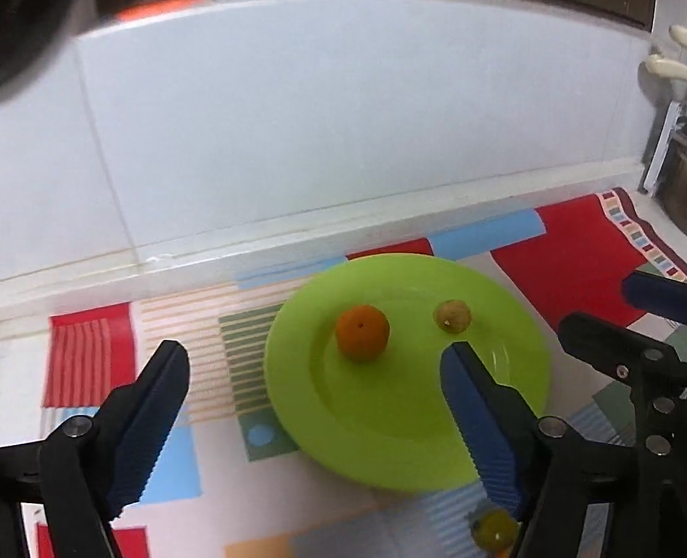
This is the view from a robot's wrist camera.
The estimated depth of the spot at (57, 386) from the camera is 10.3 inches.
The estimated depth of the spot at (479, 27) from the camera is 11.2 inches.
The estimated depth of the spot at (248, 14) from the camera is 8.8 inches.
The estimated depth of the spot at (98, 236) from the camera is 11.6 inches.
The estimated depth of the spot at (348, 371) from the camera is 11.8 inches.
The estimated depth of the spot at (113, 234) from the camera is 11.8 inches.
